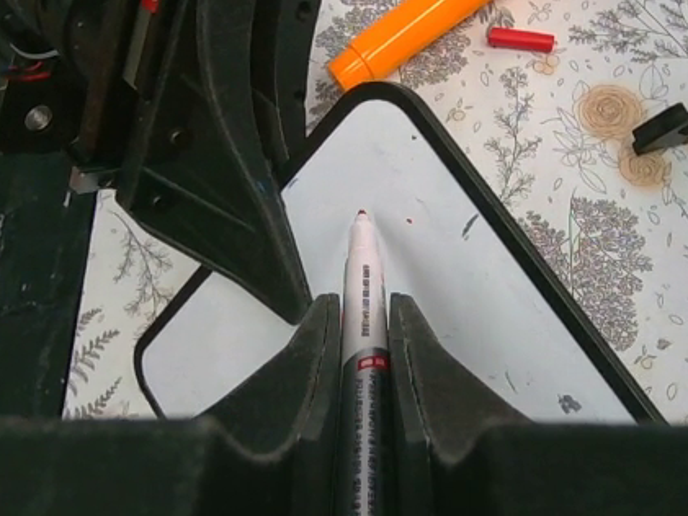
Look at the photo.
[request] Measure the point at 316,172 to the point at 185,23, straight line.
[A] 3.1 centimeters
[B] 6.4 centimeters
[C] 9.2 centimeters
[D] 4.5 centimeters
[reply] B
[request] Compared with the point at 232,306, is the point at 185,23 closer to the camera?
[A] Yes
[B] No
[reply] A
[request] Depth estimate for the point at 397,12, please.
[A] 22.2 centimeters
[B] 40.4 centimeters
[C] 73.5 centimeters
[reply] B
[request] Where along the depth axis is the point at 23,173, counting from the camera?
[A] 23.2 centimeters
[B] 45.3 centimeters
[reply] B
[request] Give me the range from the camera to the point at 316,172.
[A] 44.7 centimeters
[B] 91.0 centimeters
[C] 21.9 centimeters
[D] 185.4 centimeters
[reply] C
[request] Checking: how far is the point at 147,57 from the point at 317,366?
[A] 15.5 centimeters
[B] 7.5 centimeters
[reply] A
